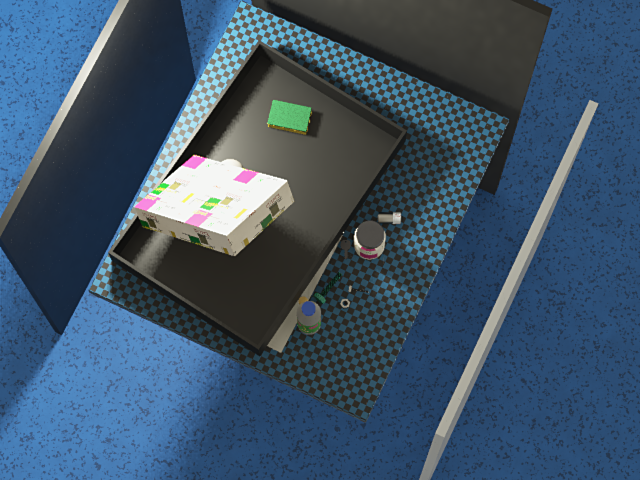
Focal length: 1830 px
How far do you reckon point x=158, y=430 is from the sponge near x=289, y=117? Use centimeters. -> 105 cm
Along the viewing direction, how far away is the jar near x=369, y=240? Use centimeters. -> 401 cm
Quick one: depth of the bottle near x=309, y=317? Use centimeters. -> 394 cm
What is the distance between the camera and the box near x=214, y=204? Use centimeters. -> 392 cm
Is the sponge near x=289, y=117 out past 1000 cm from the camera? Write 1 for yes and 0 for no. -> 0
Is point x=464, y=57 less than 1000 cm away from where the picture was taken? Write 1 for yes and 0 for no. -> 1
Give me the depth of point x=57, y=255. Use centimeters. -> 444 cm
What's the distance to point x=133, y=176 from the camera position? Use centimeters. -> 482 cm
